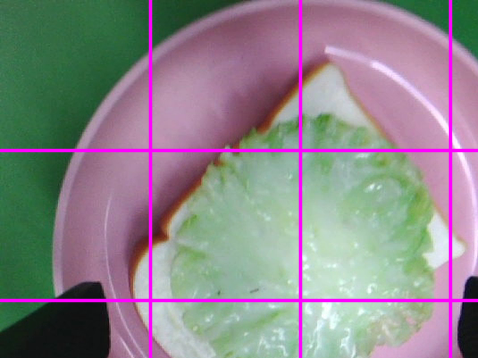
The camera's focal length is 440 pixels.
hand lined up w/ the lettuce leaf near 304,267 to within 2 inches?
Yes.
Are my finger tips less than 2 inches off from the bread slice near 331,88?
No.
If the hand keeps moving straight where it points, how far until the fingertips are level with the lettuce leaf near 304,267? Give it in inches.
Still 2.6 inches.
